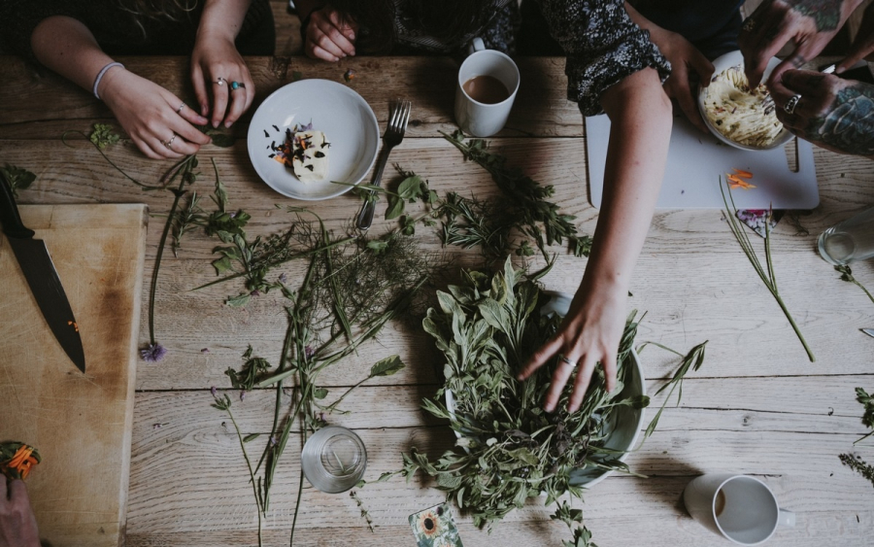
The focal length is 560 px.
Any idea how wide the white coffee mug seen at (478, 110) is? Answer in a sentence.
A gripper closing on the white coffee mug seen at (478, 110) needs an opening of about 8.1 centimeters.
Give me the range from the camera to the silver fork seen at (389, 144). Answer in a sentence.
Measured from the camera, the silver fork seen at (389, 144) is 80.5 centimeters away.
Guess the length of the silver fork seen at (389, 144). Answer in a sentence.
The overall length of the silver fork seen at (389, 144) works out to 19.3 centimeters.
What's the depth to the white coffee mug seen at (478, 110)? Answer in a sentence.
The distance from the camera to the white coffee mug seen at (478, 110) is 74.2 centimeters.
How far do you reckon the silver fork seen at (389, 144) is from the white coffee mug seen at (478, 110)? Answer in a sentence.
The white coffee mug seen at (478, 110) lies at a distance from the silver fork seen at (389, 144) of about 14.0 centimeters.
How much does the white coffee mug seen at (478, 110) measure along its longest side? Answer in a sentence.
The span of the white coffee mug seen at (478, 110) along its longest direction is 11.8 centimeters.
